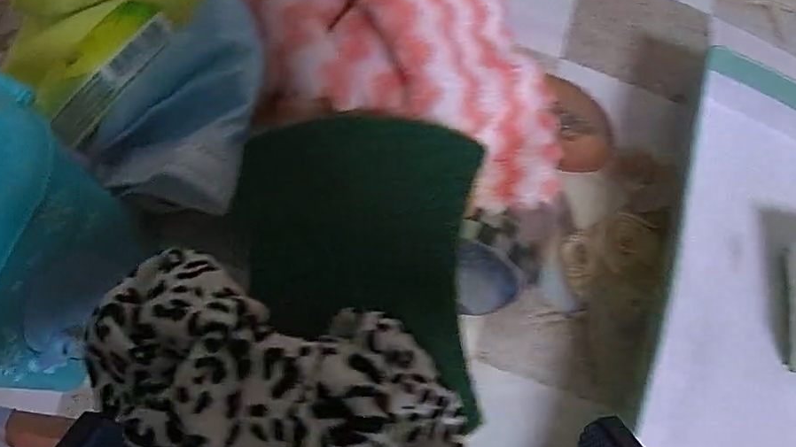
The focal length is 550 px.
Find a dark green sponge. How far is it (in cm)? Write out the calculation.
Position in the image: (354, 227)
Opposite edges: (249, 272), (456, 272)
Size in pixels = 456 - 249 = 207 px
True size ≈ 5.9 cm
Distance from the camera = focal length * true size / size in pixels = 550 * 5.9 / 207 = 15.7 cm
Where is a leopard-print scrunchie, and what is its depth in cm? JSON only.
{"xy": [283, 400], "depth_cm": 10.3}
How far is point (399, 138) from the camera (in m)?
0.16
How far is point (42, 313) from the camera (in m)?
0.14
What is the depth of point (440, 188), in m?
0.15
